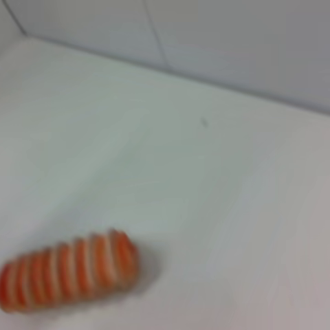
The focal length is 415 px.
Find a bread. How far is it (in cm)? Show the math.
Pixel: (67, 270)
Edges: (59, 244), (74, 303)
Size in pixels = sqrt((74 - 59)^2 + (303 - 244)^2) = 61 px
Actual size: about 5.3 cm
Depth = focal length * actual size / size in pixels = 415 * 5.3 / 61 = 36.1 cm
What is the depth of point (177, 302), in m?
0.35
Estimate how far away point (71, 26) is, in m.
0.64
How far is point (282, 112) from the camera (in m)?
0.42
